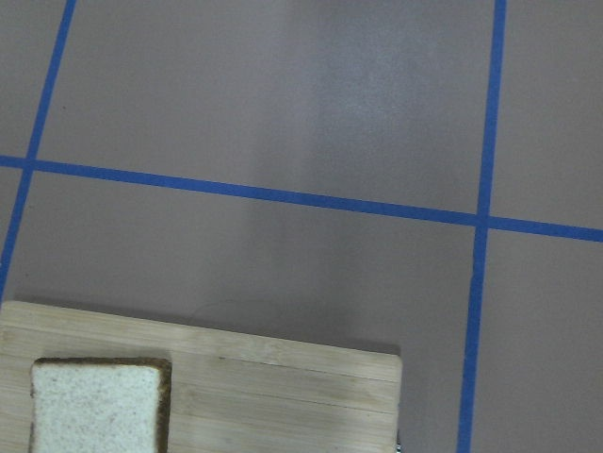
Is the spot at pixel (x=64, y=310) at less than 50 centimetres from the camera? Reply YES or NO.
YES
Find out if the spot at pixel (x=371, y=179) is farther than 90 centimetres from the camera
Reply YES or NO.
NO
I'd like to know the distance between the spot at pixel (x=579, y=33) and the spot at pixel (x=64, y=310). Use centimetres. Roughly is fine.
50 centimetres
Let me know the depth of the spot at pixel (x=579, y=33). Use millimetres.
380 millimetres
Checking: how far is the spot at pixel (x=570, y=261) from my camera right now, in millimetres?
350 millimetres
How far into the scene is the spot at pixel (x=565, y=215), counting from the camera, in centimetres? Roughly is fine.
36 centimetres
